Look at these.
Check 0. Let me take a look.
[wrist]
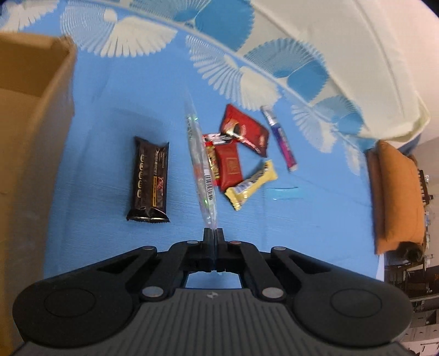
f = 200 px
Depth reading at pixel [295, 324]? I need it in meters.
~0.043 meters
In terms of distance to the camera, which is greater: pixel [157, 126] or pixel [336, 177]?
pixel [336, 177]
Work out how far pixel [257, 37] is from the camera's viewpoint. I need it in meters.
~0.356 meters
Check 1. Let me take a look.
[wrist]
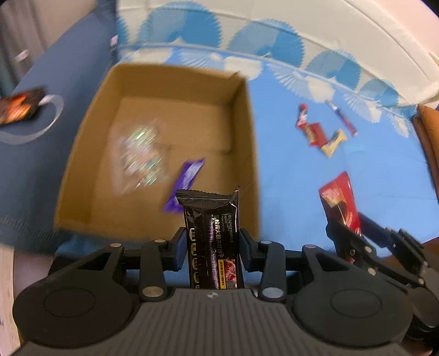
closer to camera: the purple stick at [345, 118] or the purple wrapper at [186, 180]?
the purple wrapper
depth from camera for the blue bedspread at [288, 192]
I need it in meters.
~0.427 meters
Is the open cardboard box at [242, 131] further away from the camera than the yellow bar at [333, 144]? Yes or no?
no
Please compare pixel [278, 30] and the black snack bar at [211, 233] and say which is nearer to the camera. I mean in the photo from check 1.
the black snack bar at [211, 233]
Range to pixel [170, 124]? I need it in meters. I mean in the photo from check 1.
~0.411 meters
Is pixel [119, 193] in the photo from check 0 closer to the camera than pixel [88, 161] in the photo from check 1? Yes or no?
yes
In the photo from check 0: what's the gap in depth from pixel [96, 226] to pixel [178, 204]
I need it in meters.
~0.069 meters
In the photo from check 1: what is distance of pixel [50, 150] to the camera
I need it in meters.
~0.267 meters
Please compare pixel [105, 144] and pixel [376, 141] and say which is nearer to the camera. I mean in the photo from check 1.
pixel [105, 144]
